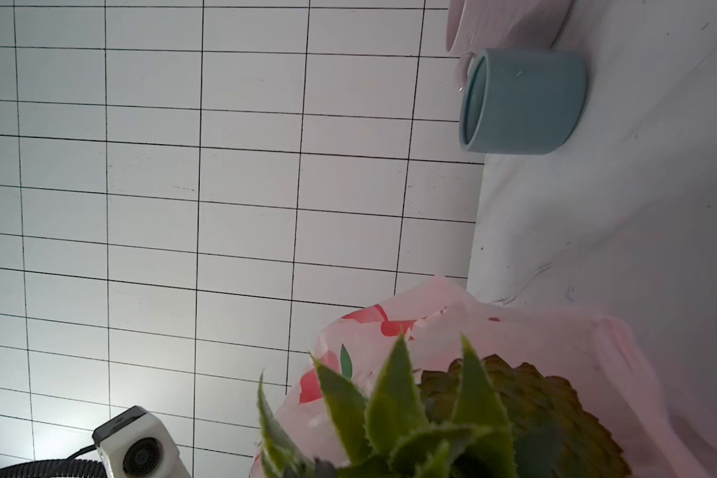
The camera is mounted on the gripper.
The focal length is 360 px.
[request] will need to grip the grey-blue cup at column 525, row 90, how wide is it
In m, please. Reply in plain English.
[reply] The true width of the grey-blue cup at column 525, row 90 is 0.098m.
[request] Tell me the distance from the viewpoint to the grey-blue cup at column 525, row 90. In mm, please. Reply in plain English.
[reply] The grey-blue cup at column 525, row 90 lies at roughly 270mm from the camera.
